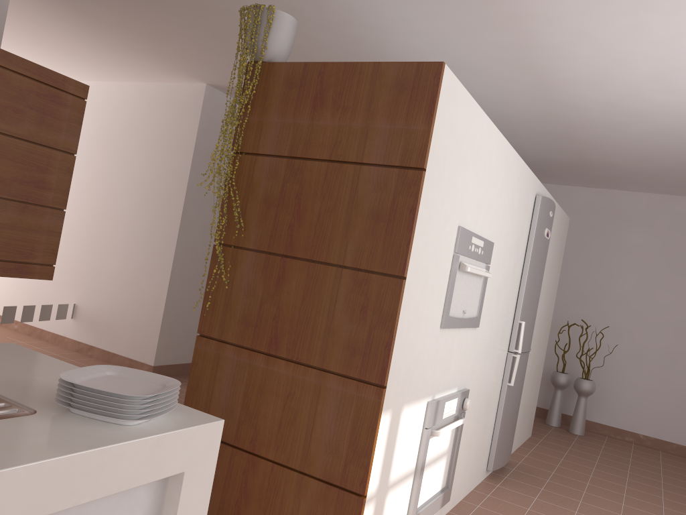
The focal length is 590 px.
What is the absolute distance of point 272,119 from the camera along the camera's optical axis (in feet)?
8.16

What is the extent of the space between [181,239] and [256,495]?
3.05 m

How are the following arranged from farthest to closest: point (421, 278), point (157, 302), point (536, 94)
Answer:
point (157, 302) > point (536, 94) > point (421, 278)

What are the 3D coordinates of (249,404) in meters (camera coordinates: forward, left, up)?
(2.40, 0.38, -0.59)

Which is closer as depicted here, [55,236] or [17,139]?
[17,139]

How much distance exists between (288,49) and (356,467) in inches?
68.3

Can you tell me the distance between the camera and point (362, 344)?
2.20 m

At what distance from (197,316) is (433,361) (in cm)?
323

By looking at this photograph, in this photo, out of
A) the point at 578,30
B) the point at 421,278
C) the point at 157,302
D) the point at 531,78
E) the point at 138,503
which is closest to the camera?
the point at 138,503

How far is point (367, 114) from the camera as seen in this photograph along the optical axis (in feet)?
7.49

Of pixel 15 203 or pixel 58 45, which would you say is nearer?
pixel 15 203

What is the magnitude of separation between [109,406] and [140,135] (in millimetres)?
4486

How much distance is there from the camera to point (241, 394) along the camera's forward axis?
243cm

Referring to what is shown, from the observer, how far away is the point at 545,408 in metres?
6.32

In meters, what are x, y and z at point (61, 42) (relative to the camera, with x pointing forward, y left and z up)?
(4.56, 2.16, 1.65)

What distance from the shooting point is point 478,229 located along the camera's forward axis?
9.45 feet

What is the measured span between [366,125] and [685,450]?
5.23 m

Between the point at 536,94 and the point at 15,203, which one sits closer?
the point at 15,203

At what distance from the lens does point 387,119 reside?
88.2 inches

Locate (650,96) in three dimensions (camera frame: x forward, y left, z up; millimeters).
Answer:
(3467, -1797, 936)

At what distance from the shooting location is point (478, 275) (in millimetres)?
2981

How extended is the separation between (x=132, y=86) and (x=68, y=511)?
496 centimetres

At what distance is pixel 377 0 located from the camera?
2877 mm
